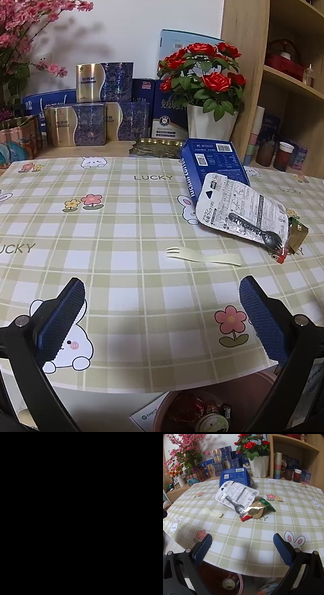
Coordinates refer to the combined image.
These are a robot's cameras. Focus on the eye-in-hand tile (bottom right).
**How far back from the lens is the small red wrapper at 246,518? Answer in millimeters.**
240 millimeters.

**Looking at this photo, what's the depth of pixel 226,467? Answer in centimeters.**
71.3 centimeters.

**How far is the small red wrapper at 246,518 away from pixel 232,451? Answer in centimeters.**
77.7 centimeters.

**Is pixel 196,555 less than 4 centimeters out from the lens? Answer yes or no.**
No.

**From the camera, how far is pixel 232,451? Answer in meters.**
0.597 meters.

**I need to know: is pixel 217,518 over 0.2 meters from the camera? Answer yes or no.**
Yes.

